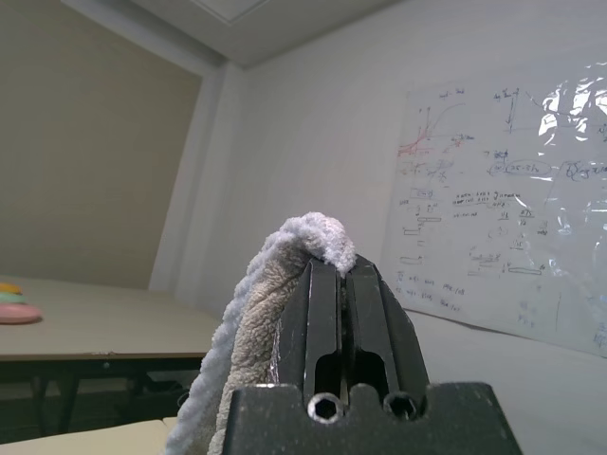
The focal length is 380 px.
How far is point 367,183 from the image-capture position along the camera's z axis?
1804 millimetres

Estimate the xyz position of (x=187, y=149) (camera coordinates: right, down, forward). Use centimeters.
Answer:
(-86.8, -63.6, 290.2)

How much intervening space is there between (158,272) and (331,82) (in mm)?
1810

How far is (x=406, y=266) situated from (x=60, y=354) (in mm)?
1236

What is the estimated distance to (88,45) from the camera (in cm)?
245.0

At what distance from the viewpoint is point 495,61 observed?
145.2cm

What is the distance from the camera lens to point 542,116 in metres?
1.27

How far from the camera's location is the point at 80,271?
2.44 meters

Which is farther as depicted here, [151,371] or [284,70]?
[284,70]

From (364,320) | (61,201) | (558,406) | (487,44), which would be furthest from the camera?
(61,201)

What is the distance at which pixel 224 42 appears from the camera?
2.74m

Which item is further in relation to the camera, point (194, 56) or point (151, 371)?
point (194, 56)

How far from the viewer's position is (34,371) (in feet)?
3.29

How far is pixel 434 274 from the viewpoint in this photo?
1.44m

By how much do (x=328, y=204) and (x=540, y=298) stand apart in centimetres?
107.0

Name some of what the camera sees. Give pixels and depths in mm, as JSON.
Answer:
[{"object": "whiteboard", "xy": [512, 198], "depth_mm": 1288}]

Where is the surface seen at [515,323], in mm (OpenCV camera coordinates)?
(696, 298, 1191)

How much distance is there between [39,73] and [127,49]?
1.962 ft
